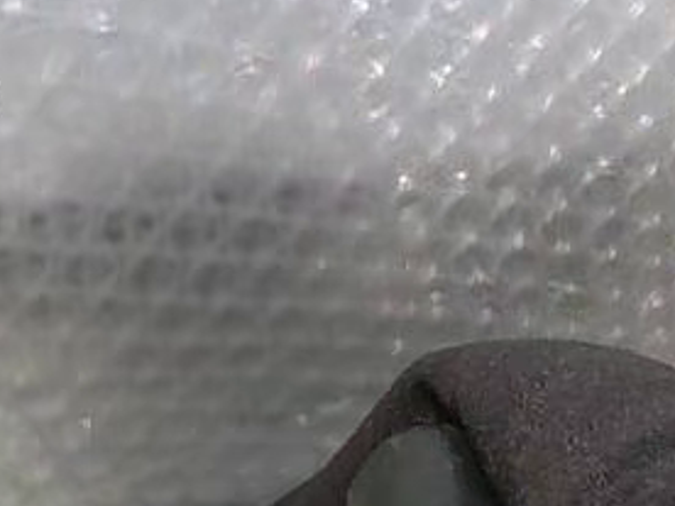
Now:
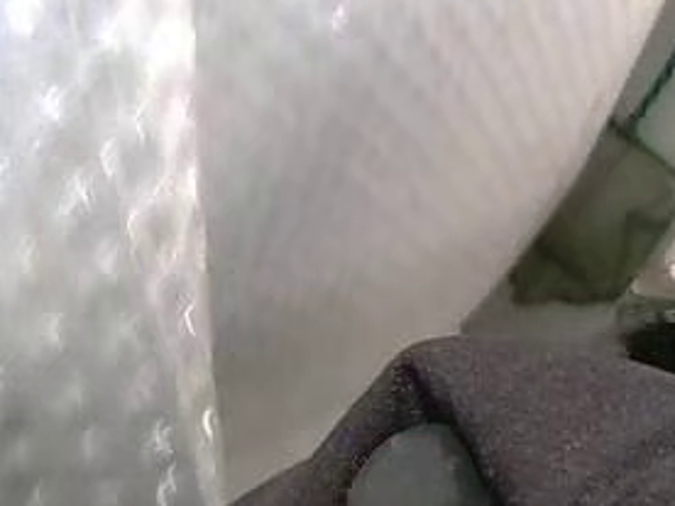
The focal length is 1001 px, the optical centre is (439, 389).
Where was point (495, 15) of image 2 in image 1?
out of view
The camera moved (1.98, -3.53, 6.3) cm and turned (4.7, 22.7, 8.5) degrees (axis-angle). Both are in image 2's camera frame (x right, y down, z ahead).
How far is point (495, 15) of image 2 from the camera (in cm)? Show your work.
In image 1: out of view, so can't triangulate
Depth ≈ 23.0 cm
